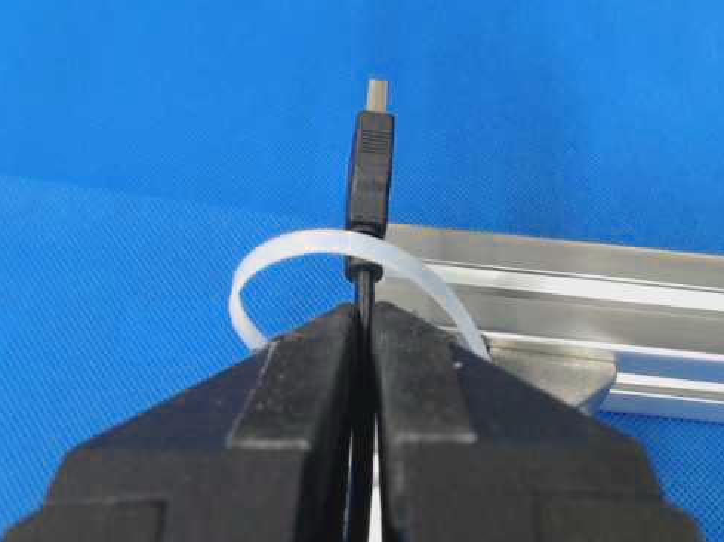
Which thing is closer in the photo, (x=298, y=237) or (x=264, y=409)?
(x=264, y=409)

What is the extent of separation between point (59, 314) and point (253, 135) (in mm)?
77

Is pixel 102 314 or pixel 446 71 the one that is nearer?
pixel 102 314

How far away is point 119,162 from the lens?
271mm

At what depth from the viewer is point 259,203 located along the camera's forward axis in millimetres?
264

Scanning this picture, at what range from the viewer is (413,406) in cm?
10.4

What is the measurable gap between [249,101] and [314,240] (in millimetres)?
147

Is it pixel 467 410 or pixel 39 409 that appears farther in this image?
pixel 39 409

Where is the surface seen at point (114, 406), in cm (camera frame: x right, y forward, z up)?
(-5.8, 22.5, -3.2)

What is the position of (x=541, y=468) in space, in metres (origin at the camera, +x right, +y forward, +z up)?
(0.016, 0.087, -0.018)

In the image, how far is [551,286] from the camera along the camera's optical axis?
215 millimetres

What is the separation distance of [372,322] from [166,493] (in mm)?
61

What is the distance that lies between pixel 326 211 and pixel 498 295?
6.7 cm

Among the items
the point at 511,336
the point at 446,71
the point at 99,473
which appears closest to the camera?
the point at 99,473

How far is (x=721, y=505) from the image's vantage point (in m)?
0.22

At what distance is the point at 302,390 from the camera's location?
11.0 centimetres

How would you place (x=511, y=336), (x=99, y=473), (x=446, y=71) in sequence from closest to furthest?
(x=99, y=473) < (x=511, y=336) < (x=446, y=71)

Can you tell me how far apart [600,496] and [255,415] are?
38mm

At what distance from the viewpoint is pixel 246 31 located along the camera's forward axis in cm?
30.6

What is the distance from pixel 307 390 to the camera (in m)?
0.11

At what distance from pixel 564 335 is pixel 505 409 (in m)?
0.11

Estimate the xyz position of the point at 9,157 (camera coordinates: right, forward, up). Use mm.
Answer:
(-98, 270, 32)

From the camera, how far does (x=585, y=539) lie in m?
0.08
